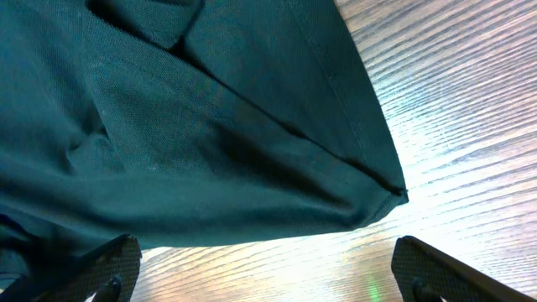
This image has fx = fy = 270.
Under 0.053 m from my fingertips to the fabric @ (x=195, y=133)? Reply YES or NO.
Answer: NO
